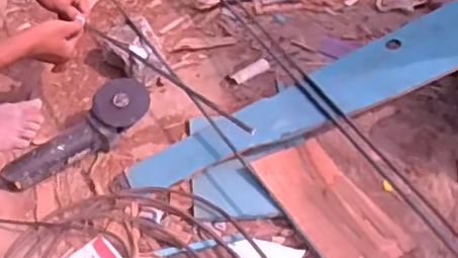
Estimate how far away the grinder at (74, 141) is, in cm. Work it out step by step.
Opposite edges: (15, 191), (143, 85)
Physical size ≈ 30.4 cm
Apparent size = √((143 − 15)² + (191 − 85)²) = 166 px
Focal length ≈ 590 px
Distance from the camera = focal length × physical size / apparent size = 590 × 30.4 / 166 = 108.0 cm
